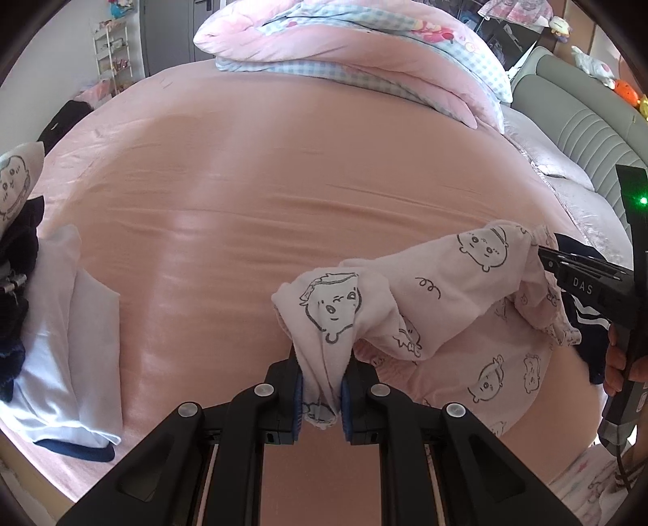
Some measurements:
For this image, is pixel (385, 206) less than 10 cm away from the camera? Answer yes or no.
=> No
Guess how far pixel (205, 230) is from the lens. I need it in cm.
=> 20.4 cm
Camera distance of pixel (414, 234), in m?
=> 0.243 m
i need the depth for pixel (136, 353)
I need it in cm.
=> 13.3 cm
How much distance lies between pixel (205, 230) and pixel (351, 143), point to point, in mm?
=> 250 mm
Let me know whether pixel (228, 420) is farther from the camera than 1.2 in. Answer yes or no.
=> Yes
